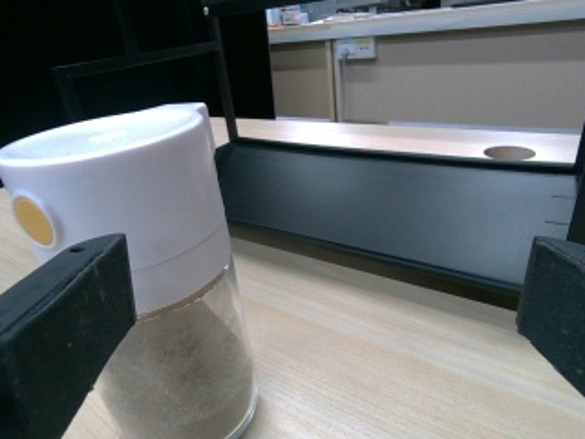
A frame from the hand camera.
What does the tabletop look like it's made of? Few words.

Light wood or wood-effect laminate

Would you say the spot at pixel [92, 255] or the shaker located at [143, 266] is farther from the camera?

the shaker located at [143, 266]

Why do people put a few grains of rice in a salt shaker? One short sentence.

The rice absorbs moisture so the salt doesn't clump.

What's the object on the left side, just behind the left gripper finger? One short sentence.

It's a clear jar with a white lid, holding a greyish-brown powder.

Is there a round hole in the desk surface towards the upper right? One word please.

Yes

